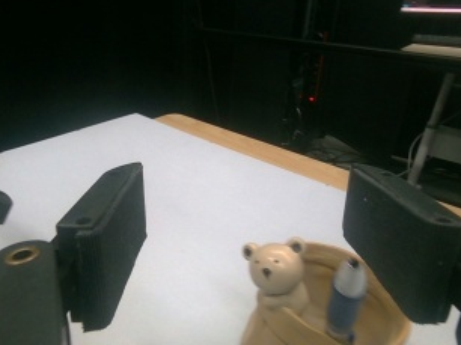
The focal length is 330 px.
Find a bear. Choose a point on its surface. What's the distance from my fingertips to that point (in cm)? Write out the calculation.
Where the fingertips would meet: at (235, 183), depth ≈ 11.2 cm
Bear: at (276, 265), depth ≈ 16.1 cm
Forward = object depth - fingertip depth = 16.1 - 11.2 = 4.9 cm
Right of the fingertips ≈ 2.4 cm
Down from the fingertips ≈ 4.3 cm
Total distance = √(forward² + right² + down²) = √(4.9² + 2.4² + 4.3²) = 6.9 cm
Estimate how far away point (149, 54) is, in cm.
129.0
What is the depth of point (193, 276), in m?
0.284
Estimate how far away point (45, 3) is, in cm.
91.5
